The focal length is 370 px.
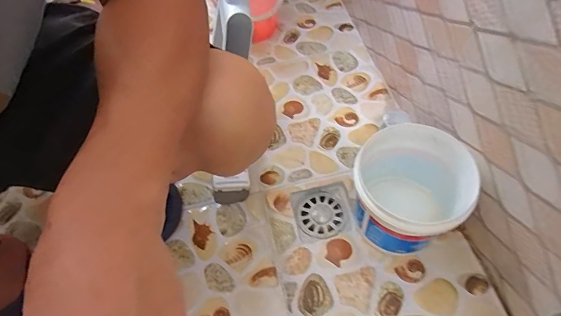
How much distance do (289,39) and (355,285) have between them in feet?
1.855

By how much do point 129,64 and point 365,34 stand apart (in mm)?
678

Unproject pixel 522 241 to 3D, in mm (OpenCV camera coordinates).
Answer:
(301, 104, 456)

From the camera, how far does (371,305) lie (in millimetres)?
533

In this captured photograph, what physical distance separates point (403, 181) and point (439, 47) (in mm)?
223

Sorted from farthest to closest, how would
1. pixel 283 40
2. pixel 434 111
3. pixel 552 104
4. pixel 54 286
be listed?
pixel 283 40, pixel 434 111, pixel 552 104, pixel 54 286

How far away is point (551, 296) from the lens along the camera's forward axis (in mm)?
427

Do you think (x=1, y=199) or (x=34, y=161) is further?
(x=1, y=199)

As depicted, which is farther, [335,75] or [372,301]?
[335,75]

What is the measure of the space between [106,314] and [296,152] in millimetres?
521

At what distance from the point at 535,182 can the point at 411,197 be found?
0.224 metres

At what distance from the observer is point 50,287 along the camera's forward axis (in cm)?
18.7

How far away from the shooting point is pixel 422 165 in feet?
1.957

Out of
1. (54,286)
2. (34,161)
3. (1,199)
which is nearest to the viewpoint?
(54,286)

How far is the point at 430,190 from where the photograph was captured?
597 millimetres

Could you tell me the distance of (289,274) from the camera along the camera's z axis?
564 mm

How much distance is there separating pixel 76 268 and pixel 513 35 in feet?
1.473

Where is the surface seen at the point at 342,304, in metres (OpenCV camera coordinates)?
(0.091, 0.214, 0.538)

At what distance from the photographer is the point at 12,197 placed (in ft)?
2.199

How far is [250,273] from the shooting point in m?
0.570

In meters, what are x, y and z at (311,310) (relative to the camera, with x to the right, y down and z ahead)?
(0.045, 0.222, 0.535)

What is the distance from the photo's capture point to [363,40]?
2.712ft
